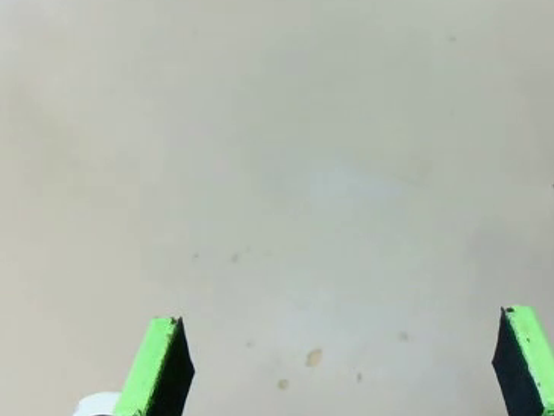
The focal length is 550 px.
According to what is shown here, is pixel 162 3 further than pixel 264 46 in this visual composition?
Yes

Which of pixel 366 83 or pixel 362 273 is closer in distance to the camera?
pixel 362 273

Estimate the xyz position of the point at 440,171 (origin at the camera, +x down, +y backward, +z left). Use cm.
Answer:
(-2.2, -32.6, -9.9)

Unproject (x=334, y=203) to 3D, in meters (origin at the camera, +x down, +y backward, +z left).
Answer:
(-0.003, -0.336, -0.035)

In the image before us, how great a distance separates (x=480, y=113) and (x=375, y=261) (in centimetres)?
11.8

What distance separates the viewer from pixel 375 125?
35.0 centimetres

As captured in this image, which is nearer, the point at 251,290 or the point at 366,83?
the point at 251,290

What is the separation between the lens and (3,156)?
42.8cm

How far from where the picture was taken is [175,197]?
1.203 ft

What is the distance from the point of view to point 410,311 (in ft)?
0.977

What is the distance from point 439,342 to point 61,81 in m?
0.363

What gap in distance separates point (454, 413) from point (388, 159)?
157 millimetres

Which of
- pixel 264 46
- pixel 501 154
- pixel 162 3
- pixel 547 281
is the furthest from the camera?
pixel 162 3

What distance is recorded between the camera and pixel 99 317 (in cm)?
34.5

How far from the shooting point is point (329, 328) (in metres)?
0.306

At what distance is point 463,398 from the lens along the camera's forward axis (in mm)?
271

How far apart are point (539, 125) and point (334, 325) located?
0.584 ft

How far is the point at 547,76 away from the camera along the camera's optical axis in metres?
0.331

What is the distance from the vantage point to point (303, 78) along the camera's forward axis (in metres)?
0.380

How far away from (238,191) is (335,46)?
12.7 centimetres

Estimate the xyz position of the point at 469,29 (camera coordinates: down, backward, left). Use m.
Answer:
(-0.125, -0.361, -0.135)

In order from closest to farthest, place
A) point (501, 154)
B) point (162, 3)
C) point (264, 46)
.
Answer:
point (501, 154)
point (264, 46)
point (162, 3)

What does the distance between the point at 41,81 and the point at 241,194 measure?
0.232m
